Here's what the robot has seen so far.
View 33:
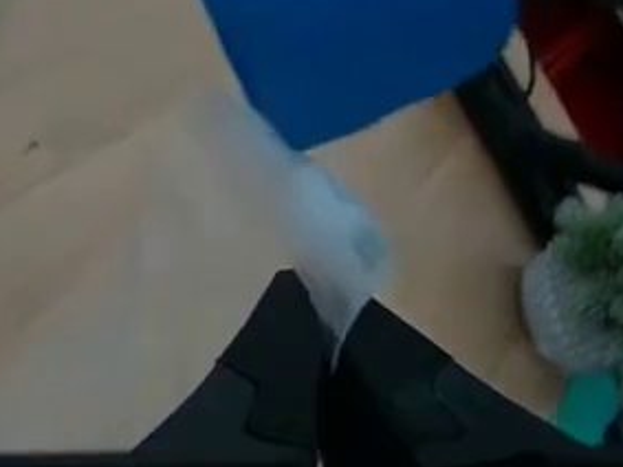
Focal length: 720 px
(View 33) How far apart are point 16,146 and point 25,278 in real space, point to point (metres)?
roughly 0.06 m
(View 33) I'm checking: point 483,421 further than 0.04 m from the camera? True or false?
true
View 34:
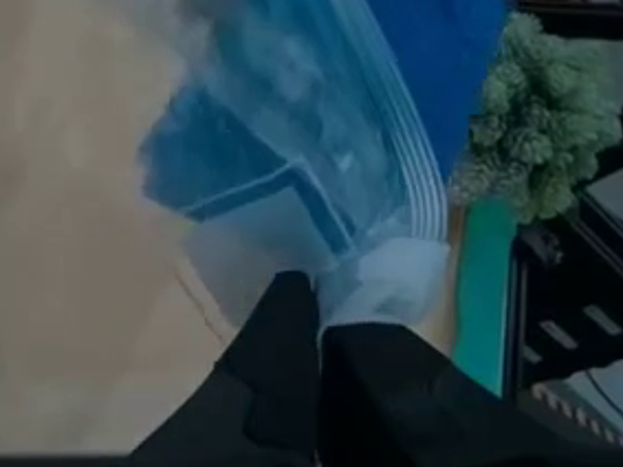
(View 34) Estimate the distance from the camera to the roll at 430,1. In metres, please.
roughly 0.12 m
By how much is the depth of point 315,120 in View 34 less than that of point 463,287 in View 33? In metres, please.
0.38 m
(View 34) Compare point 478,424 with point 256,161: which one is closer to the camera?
point 478,424
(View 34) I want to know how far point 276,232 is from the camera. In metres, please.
roughly 0.12 m
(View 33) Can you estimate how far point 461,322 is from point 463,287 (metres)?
roughly 0.03 m
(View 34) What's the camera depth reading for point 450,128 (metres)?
roughly 0.12 m
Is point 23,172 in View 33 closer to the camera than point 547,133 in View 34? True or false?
true
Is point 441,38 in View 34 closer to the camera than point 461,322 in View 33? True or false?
true
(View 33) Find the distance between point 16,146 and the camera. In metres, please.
roughly 0.29 m
